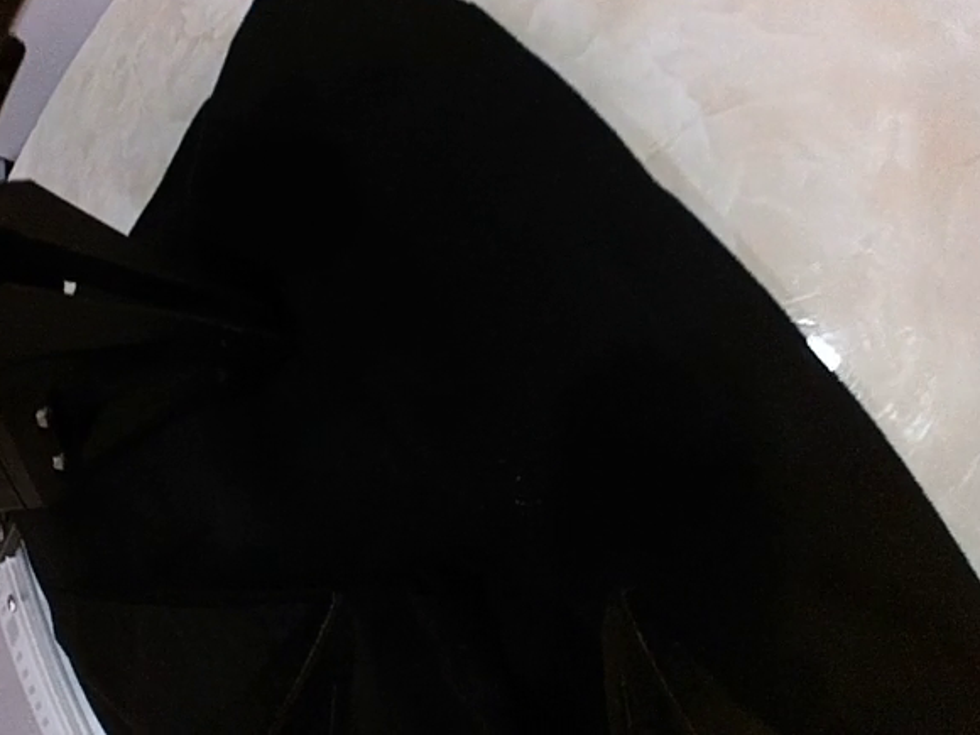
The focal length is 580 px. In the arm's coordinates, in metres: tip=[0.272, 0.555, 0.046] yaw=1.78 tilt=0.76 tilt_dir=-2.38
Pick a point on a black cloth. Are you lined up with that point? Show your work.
Black cloth: pixel (538, 406)
Going straight down, the gripper lands at: (529, 590)
Offset right in the picture ≈ 0.003 m
Offset up in the picture ≈ 0.040 m
Picture right, in the arm's axes = (cos(yaw), sin(yaw)) = (cos(1.78), sin(1.78)) = (-0.208, 0.978)
Picture up, in the arm's axes = (-sin(yaw), cos(yaw)) = (-0.978, -0.208)
Move = offset right * picture right + offset up * picture up = 0.003 * (-0.208, 0.978) + 0.040 * (-0.978, -0.208) = (-0.040, -0.005) m
New position = tip + move = (0.272, 0.555) + (-0.040, -0.005) = (0.232, 0.550) m
Distance to move = sqrt((-0.040)^2 + (-0.005)^2) = 0.040 m
Lined up (within 0.02 m)? 0.040 >= 0.02, so no
